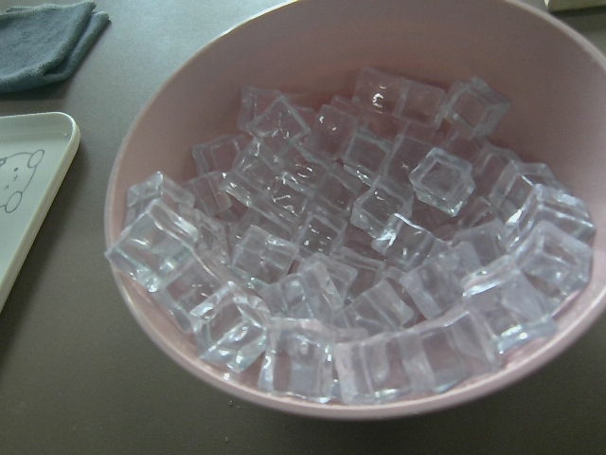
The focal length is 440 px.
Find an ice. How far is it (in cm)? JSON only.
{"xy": [442, 182], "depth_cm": 20.4}
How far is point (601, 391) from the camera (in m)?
0.194
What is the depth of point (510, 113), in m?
0.208
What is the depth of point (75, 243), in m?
0.300
